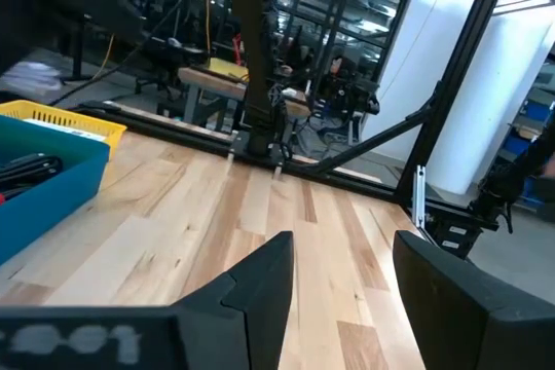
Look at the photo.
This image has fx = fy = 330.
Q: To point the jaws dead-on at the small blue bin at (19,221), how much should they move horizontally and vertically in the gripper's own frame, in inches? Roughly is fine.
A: It's 11 in left and 3 in down.
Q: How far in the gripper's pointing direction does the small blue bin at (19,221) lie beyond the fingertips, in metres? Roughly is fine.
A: 0.17 m more.
